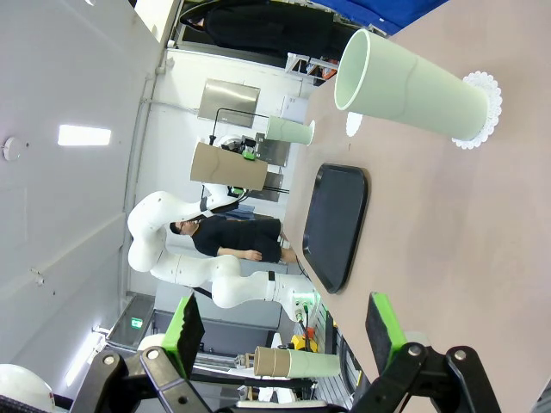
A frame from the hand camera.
How far from the camera would you say pixel (228, 119) is? In m, please. Use a full sentence.
Answer: The z-distance from the camera to pixel (228, 119) is 4.29 meters.
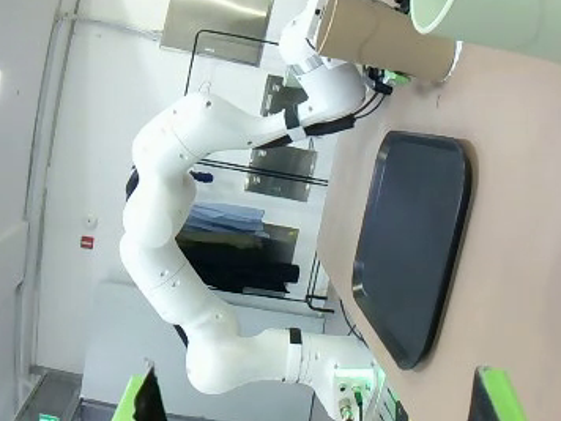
How far from the camera would you say pixel (375, 158) is? In m, please. Use a full sentence.
Answer: The z-distance from the camera to pixel (375, 158) is 0.94 meters.
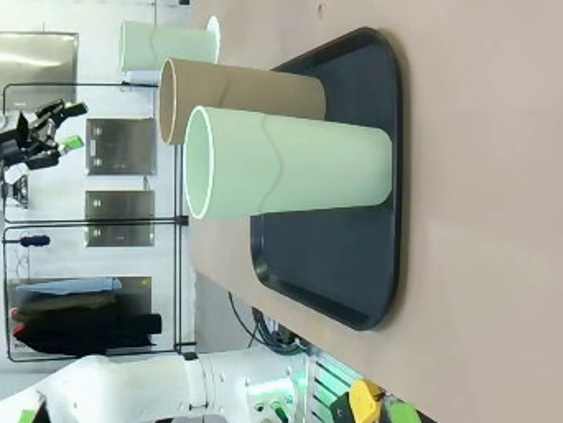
How far from the camera would you say pixel (117, 418) is? In m, please. Use a full sentence.
Answer: The z-distance from the camera to pixel (117, 418) is 0.89 meters.
